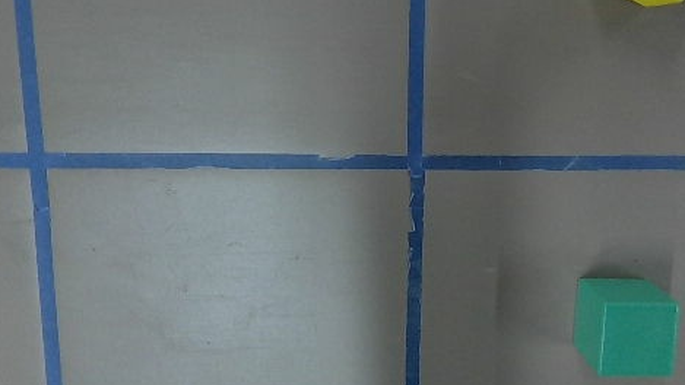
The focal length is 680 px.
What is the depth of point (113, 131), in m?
0.427
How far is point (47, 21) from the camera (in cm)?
41.2
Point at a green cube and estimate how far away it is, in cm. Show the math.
Position in the image: (625, 328)
Opposite edges: (574, 326), (677, 329)
Size in the image = sqrt((677 - 574)^2 + (329 - 326)^2) = 103 px
True size: about 6.6 cm
Depth = focal length * true size / size in the image = 680 * 6.6 / 103 = 43.6 cm
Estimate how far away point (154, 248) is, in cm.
44.3
